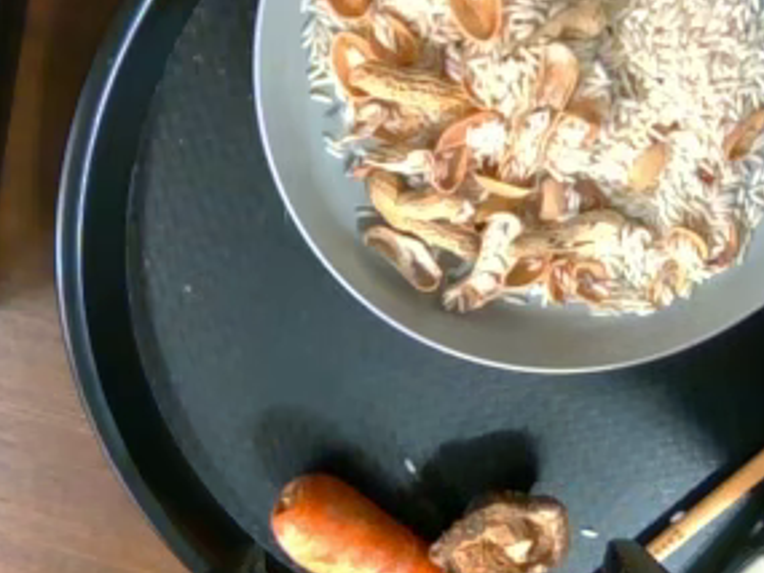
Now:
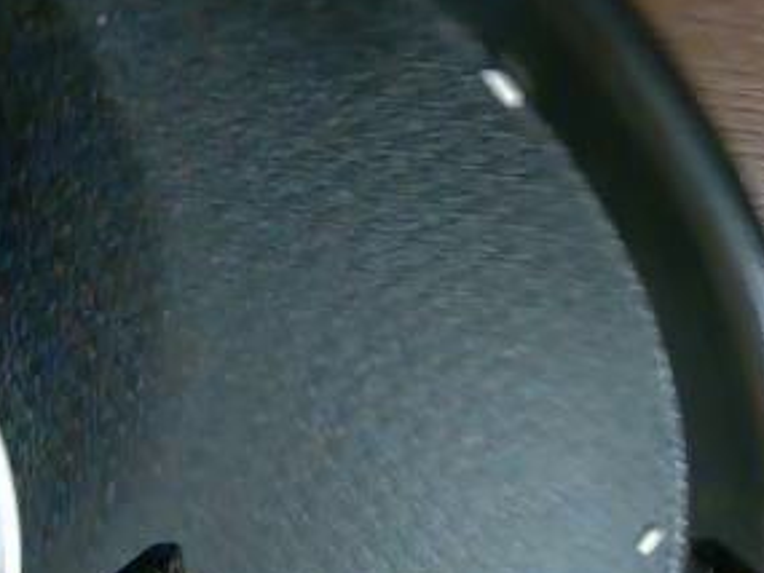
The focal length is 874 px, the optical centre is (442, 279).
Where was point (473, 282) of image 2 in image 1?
out of view
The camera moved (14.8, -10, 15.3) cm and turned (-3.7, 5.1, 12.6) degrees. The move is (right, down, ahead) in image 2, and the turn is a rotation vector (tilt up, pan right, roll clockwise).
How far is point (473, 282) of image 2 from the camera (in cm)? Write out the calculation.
Match in image 1: out of view, so can't triangulate
Depth by eye ≈ 13.8 cm
